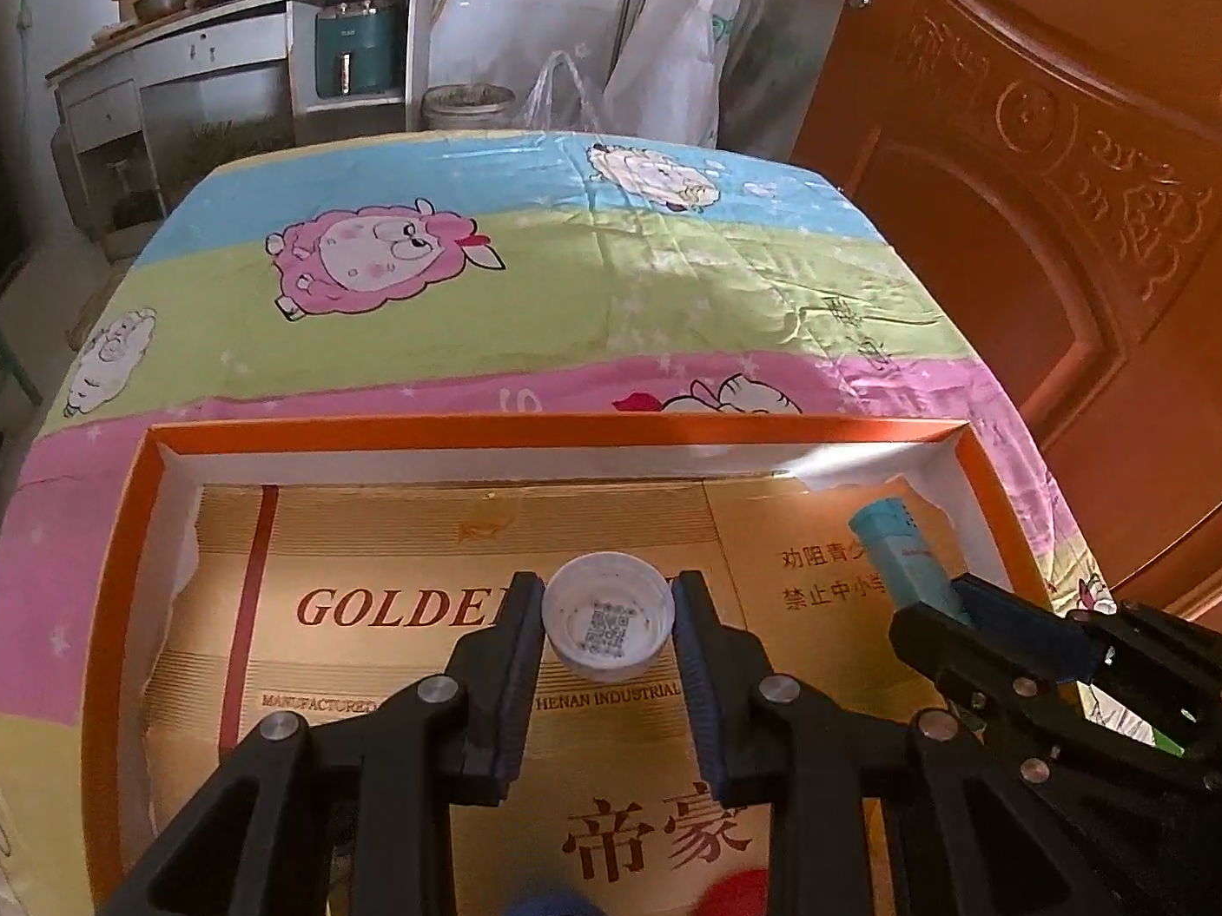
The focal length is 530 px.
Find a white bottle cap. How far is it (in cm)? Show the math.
Position in the image: (608, 604)
Edges: (607, 552), (607, 682)
Span in pixels = 682 - 552 = 130 px
Physical span ≈ 3.0 cm
Depth = focal length × physical span / span in pixels = 530 × 3.0 / 130 = 12.2 cm
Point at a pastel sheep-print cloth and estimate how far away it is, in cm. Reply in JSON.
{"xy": [434, 272], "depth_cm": 23.4}
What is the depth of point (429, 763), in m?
0.061
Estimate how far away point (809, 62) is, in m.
0.985
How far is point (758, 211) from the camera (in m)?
0.335
